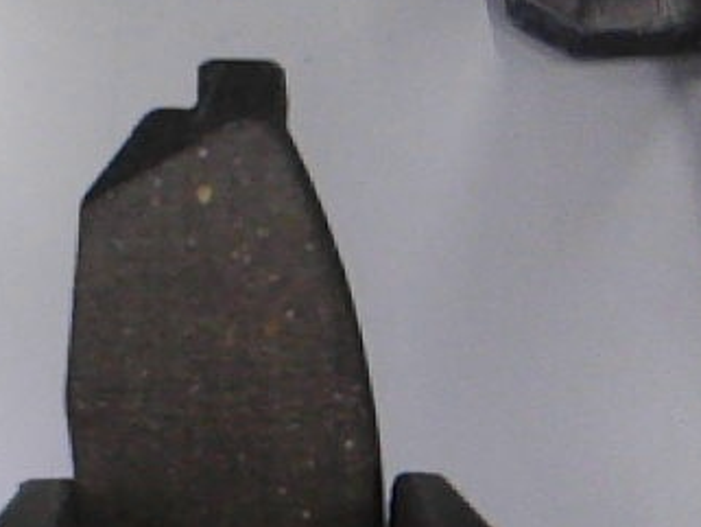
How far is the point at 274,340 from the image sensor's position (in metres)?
0.111

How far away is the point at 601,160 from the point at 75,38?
0.717m

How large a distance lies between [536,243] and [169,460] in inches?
50.24

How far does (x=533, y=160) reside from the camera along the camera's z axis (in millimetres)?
1420

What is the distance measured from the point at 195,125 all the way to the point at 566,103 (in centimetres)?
141.7

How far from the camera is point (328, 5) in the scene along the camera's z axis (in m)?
1.616

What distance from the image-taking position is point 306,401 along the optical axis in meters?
0.111

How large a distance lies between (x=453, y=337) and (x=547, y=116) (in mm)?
357

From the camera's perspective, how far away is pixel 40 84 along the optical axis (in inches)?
54.21

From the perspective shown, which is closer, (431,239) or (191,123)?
(191,123)

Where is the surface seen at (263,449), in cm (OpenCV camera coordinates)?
(-0.9, 1.9, 11.1)

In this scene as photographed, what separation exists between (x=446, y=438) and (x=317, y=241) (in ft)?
3.694

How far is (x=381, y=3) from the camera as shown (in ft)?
5.355

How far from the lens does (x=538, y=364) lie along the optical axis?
4.115 feet

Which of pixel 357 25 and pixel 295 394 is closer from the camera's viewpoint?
pixel 295 394

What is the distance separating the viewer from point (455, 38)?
1.589 metres

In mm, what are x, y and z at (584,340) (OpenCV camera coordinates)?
(268, 89, 1291)

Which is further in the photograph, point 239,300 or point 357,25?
point 357,25

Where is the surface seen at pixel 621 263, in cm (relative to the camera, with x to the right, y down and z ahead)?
(32.7, 0.1, 136.7)

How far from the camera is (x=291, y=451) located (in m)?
0.111
